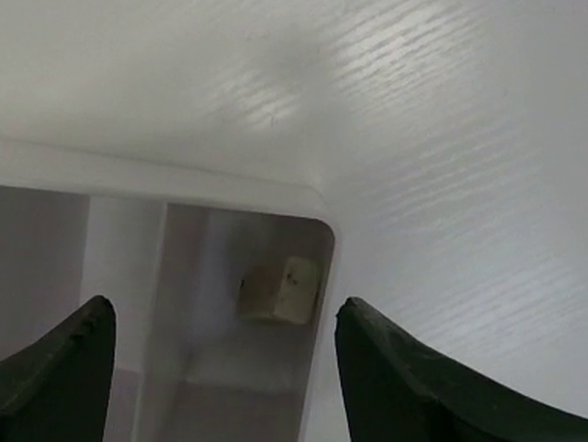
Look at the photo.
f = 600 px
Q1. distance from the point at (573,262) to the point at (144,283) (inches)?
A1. The distance separating the point at (573,262) and the point at (144,283) is roughly 6.7 in.

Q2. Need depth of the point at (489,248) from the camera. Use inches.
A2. The z-distance from the camera to the point at (489,248) is 9.6 in.

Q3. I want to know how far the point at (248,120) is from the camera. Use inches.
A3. The camera sees the point at (248,120) at a depth of 9.2 in.

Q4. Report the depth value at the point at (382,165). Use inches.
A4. The photo places the point at (382,165) at a depth of 9.3 in.

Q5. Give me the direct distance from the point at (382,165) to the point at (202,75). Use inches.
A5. From the point at (382,165) to the point at (202,75) it is 3.1 in.

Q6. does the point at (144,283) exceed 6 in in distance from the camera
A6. Yes

